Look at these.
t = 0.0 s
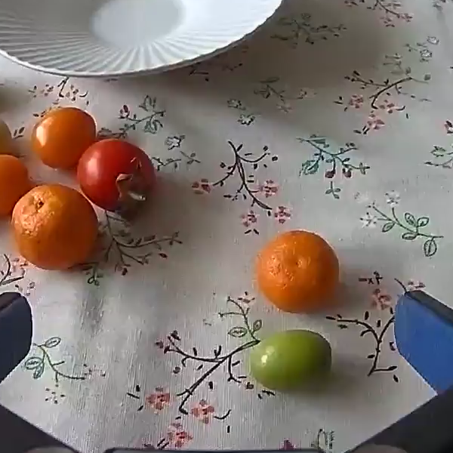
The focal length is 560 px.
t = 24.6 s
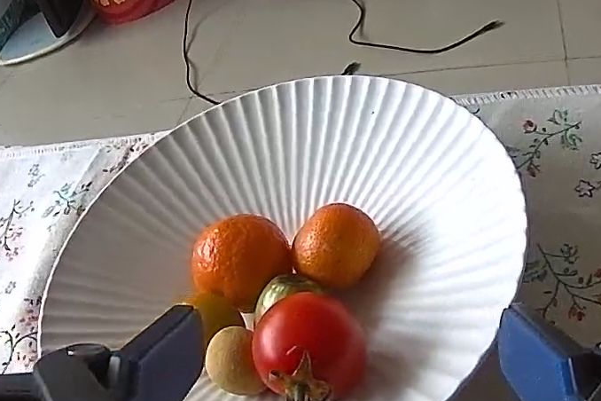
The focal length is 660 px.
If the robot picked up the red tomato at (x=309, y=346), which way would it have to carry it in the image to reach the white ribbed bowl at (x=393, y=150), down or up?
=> Up
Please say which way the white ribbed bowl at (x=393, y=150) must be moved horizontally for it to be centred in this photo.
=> Left
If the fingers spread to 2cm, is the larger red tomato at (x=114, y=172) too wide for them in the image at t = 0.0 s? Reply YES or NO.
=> YES
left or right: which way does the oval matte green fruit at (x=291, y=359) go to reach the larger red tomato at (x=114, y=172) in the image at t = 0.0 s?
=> Left
